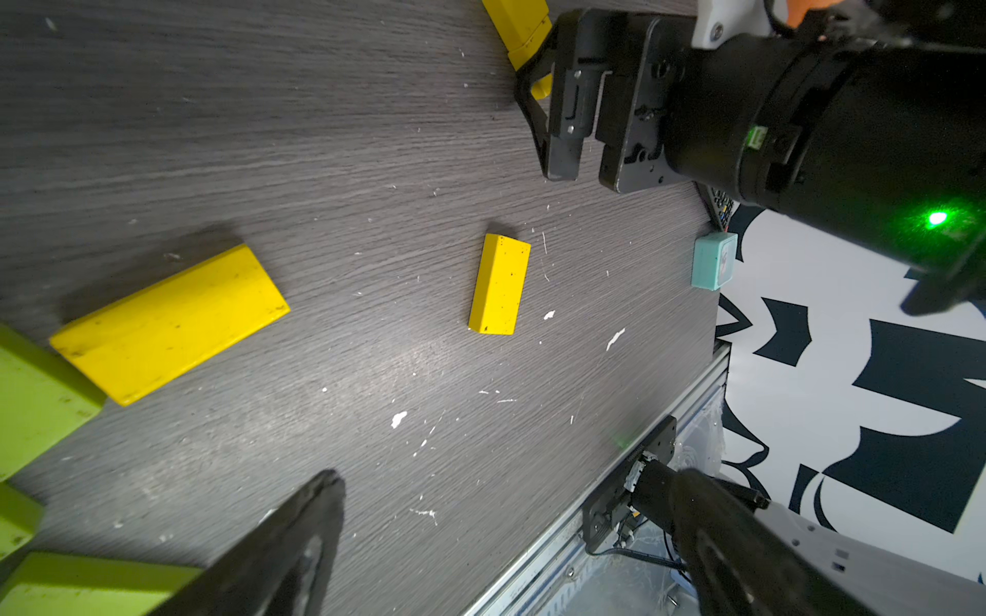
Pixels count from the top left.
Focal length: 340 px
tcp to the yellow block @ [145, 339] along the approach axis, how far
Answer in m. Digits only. 0.040
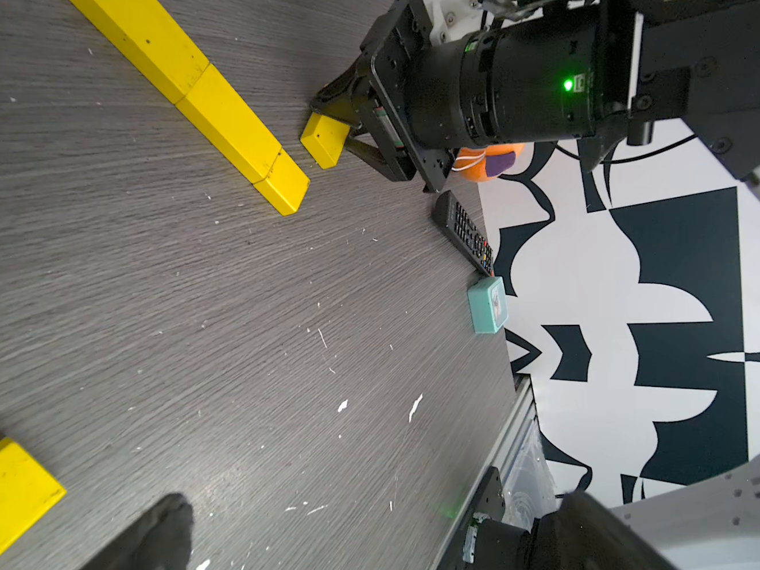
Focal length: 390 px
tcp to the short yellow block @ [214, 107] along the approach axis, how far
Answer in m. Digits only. 0.188
